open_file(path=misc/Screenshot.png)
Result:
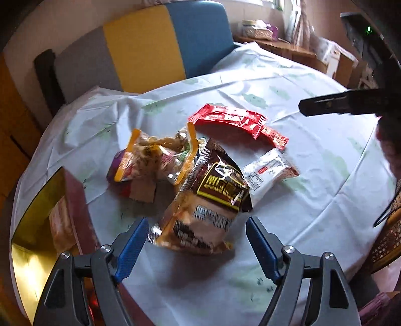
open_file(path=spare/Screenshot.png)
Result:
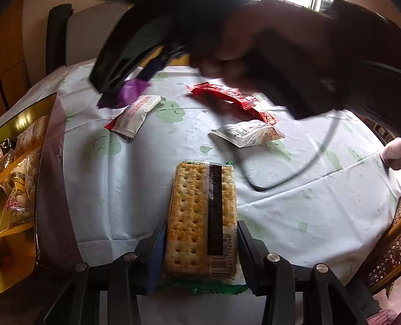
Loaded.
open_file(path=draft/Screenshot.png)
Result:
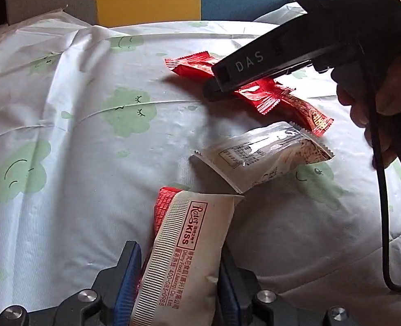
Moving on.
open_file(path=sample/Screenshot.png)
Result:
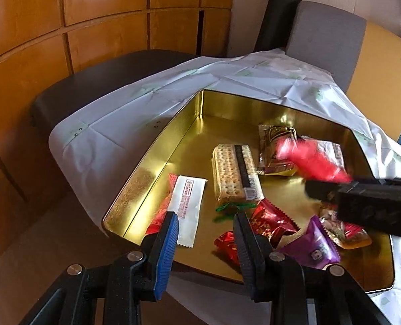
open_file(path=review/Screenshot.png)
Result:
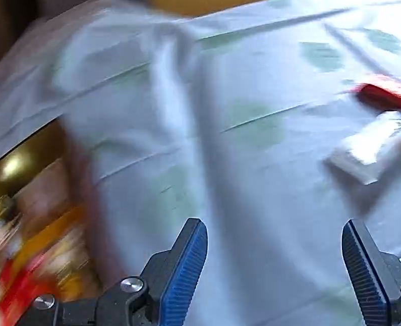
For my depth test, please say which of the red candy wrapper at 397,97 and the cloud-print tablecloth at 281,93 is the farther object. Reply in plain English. The cloud-print tablecloth, by depth.
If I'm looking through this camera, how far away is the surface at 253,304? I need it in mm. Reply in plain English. Roughly 184 mm.
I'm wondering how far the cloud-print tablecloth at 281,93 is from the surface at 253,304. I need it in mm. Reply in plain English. Straight line: 199 mm.
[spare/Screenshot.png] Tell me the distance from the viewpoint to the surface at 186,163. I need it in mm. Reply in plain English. The surface at 186,163 sits about 137 mm away.
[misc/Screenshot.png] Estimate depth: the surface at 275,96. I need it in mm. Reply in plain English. The surface at 275,96 sits about 292 mm away.
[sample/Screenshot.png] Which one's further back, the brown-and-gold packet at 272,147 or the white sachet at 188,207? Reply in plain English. My answer is the brown-and-gold packet.
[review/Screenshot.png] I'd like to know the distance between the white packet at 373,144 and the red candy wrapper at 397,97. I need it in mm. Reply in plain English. roughly 68 mm
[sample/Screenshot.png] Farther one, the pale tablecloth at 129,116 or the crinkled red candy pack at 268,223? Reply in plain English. The pale tablecloth is the farther one.
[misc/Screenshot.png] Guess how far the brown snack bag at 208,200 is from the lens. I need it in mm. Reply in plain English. It's 125 mm away.
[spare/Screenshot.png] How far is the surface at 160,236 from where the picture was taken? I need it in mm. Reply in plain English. The camera is 93 mm from the surface at 160,236.
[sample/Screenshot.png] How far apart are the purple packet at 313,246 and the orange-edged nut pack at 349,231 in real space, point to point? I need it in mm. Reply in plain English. Straight line: 63 mm.
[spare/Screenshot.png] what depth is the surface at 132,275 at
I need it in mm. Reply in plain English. Approximately 59 mm.
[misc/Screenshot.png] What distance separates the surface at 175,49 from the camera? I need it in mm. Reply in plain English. Maybe 640 mm.
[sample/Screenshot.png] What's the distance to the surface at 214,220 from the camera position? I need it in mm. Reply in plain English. Roughly 213 mm.
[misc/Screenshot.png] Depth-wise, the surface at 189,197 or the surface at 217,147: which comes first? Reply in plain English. I'd say the surface at 189,197.
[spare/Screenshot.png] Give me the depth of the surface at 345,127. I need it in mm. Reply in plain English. Approximately 355 mm.
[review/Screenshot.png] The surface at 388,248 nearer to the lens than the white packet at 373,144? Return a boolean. true
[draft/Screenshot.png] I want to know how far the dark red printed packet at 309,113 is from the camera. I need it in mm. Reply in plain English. 195 mm from the camera.
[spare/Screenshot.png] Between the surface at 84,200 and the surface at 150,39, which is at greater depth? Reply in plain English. The farther one is the surface at 84,200.
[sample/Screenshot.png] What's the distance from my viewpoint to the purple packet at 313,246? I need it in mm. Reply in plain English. That's 150 mm.
